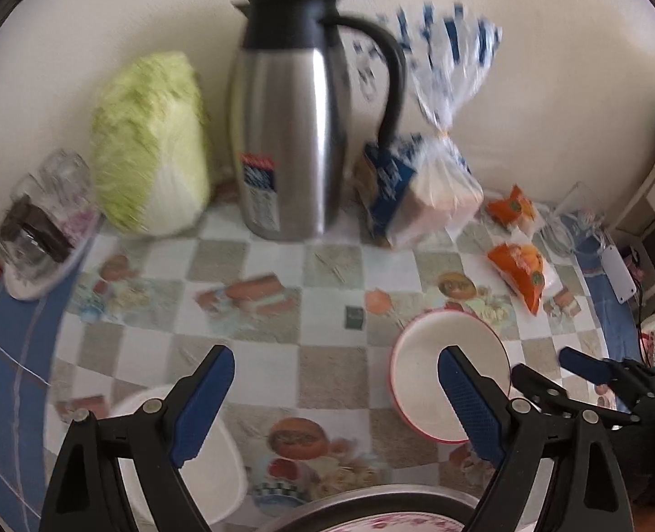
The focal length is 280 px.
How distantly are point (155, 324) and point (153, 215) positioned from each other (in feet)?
0.38

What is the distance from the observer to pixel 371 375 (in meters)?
0.25

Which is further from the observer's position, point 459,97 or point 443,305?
point 443,305

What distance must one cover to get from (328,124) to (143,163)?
0.574 feet

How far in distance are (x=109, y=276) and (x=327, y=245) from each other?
0.946 feet

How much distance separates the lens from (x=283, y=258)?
316 millimetres

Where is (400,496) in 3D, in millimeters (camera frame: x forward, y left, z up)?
(141, -51, -163)

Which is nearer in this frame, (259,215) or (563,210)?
(259,215)

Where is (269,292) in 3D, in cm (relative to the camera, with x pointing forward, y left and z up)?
(28.9, 6.2, -2.8)

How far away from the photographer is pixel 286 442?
0.685 feet

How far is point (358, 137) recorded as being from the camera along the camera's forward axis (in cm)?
32.3

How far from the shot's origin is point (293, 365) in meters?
0.25

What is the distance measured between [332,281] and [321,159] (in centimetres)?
12.9

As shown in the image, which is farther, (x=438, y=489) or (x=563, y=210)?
(x=563, y=210)

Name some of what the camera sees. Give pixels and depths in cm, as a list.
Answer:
- napa cabbage (152, 142): 19.1 cm
- metal basin (358, 503): 13.8 cm

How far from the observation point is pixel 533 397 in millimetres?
125

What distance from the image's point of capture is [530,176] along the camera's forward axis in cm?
39.4

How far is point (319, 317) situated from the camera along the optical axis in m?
0.28
